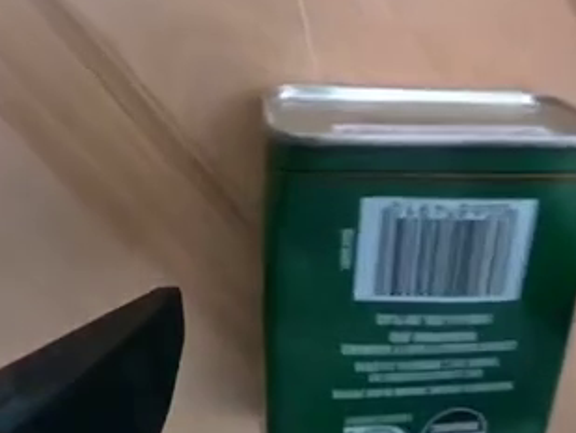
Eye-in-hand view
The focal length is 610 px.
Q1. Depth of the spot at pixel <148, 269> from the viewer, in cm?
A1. Around 13.3 centimeters.

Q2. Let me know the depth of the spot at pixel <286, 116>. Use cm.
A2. Roughly 9.9 centimeters.

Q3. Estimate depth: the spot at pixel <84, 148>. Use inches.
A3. Maybe 4.8 inches.

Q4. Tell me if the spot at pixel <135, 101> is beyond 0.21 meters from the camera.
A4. nope

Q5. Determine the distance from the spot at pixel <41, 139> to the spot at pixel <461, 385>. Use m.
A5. Around 0.093 meters.

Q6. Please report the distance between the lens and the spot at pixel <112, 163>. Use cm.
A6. It's 12.3 centimeters away.

